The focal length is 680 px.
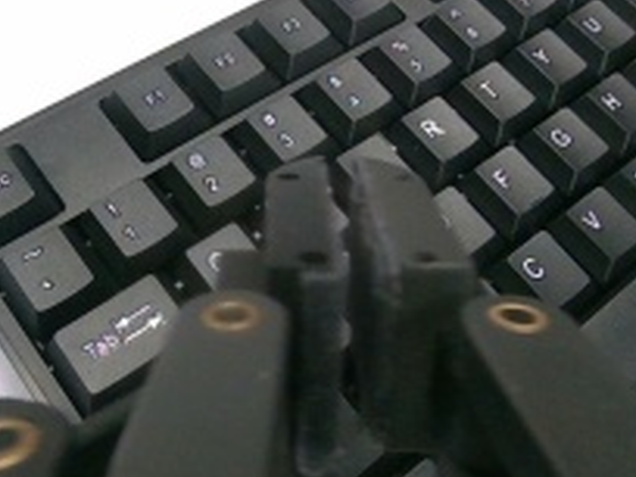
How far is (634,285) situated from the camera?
0.14 metres

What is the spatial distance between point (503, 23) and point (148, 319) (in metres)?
0.12

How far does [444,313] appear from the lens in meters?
0.09

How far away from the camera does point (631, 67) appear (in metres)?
0.17

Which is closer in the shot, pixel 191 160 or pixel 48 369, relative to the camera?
pixel 48 369

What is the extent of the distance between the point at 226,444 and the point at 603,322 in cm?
10.0

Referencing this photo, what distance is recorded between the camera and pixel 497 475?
73 millimetres

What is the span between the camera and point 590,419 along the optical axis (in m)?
0.07

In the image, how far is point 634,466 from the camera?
0.194ft

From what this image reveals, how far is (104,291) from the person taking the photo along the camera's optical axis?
0.13 meters

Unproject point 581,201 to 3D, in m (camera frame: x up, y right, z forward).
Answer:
(0.008, 0.056, 0.148)

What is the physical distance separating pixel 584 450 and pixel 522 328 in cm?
2.0

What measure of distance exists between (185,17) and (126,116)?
0.05 m

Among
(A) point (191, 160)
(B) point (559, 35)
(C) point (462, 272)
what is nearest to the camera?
(C) point (462, 272)

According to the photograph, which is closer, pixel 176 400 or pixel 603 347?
pixel 176 400

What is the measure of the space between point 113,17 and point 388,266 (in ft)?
0.42

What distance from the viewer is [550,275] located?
0.454 ft

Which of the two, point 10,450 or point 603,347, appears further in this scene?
point 603,347

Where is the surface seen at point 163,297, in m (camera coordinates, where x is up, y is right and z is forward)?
(-0.011, -0.029, 0.124)

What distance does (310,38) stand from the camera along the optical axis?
15.8 centimetres

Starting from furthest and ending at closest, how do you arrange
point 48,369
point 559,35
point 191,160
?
point 559,35 → point 191,160 → point 48,369

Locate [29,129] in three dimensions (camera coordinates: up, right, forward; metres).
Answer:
(0.023, -0.060, 0.140)
